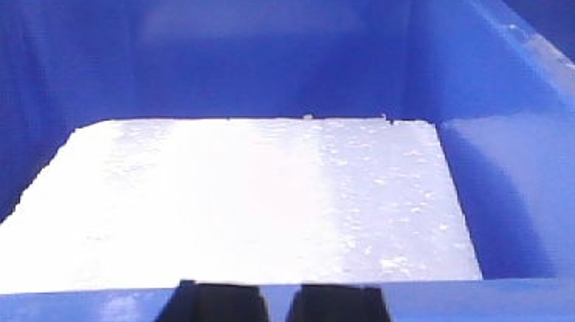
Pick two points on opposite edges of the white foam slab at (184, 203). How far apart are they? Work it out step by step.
True size ≈ 24.7 cm
Endpoints: (18, 208), (456, 195)
Size in pixels = √((456 − 18)² + (208 − 195)²) = 438 px
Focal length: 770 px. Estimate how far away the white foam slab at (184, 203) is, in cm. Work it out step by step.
Depth = focal length × true size ÷ size in pixels = 770 × 24.7 ÷ 438 = 43.4 cm
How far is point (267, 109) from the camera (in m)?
0.642
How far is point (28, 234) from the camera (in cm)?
40.3
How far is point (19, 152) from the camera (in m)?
0.571
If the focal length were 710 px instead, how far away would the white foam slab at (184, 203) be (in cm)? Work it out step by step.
Depth = focal length × true size ÷ size in pixels = 710 × 24.7 ÷ 438 = 40.0 cm
